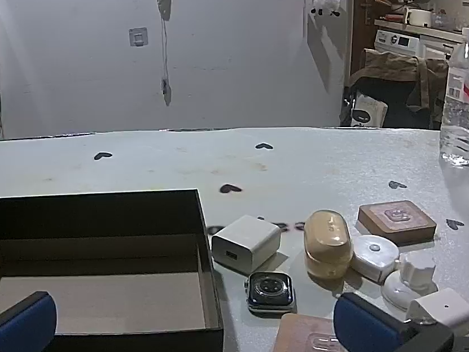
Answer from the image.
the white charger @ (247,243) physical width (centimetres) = 5.5
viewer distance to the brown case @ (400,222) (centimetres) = 41.2
